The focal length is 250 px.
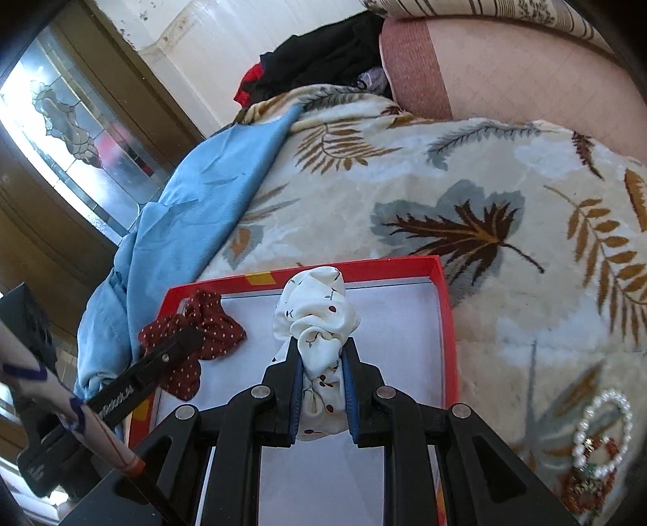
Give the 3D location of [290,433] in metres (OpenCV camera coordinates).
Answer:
(-0.009, 0.046, 0.065)

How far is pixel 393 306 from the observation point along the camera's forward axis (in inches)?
6.31

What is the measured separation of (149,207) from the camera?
0.424 metres

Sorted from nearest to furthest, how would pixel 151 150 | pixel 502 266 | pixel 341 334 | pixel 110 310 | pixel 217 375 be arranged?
pixel 341 334 → pixel 502 266 → pixel 217 375 → pixel 110 310 → pixel 151 150

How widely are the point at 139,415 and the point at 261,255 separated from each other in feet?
0.705

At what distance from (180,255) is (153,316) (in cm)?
9.1

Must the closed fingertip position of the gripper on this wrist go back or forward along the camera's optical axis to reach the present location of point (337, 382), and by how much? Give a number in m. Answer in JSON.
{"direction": "back", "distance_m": 0.035}

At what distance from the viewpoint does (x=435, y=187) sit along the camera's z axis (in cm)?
21.0

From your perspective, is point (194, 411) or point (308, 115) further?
point (308, 115)

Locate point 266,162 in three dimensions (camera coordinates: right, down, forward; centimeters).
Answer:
(-8.1, -17.7, 34.0)

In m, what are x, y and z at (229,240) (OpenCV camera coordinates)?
(-0.112, -0.049, 0.293)

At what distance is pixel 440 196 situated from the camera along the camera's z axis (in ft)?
0.665

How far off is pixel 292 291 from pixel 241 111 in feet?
1.847

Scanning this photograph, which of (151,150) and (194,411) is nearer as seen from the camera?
(194,411)

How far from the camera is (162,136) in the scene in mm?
727

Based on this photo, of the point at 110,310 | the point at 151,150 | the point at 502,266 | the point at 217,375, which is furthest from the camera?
the point at 151,150

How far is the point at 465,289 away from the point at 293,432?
144 mm

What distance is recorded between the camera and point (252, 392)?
0.249 ft

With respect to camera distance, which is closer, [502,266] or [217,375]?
[502,266]

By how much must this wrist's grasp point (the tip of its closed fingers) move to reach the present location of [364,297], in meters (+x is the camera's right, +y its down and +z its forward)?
(0.030, -0.024, 0.043)

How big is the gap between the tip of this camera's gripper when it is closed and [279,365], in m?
0.041

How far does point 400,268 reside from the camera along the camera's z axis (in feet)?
0.517

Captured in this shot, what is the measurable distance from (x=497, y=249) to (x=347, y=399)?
161mm

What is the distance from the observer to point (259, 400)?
0.072 metres

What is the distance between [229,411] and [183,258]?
280 mm

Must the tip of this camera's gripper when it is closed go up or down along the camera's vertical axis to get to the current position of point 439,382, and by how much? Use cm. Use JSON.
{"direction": "down", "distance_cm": 2.4}

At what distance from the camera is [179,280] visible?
0.891 feet
